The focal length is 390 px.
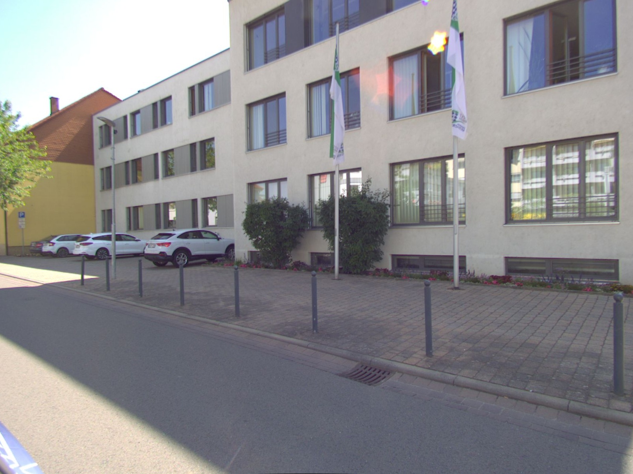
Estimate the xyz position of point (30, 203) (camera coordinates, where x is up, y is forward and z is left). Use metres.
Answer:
(2.41, 28.73, 21.08)

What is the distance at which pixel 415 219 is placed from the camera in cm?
1257

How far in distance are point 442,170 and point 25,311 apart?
10.8 meters

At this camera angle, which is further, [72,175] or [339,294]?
[72,175]

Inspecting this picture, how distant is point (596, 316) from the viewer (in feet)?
20.9

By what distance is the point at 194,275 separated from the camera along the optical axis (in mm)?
13723

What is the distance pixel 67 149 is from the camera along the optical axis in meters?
30.6

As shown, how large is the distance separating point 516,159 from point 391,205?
4525mm

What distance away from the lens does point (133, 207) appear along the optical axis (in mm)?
28038

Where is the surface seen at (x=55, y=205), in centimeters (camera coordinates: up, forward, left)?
(231, 3003, 2004)

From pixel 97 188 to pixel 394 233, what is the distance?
2817 cm

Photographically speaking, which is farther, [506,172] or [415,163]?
[415,163]

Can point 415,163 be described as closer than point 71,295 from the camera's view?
No

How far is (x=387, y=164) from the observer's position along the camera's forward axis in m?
12.4

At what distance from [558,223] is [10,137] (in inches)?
1232

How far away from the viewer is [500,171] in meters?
10.4

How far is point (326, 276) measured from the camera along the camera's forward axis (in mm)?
12009

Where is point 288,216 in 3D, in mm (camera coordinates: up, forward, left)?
(713, 13831, 973)

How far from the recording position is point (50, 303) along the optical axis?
886cm

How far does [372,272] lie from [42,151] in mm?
23045

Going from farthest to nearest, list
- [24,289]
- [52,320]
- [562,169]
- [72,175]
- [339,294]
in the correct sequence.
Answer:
[72,175], [24,289], [562,169], [339,294], [52,320]

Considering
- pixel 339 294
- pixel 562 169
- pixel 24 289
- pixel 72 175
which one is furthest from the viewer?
pixel 72 175

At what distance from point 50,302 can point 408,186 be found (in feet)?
33.3
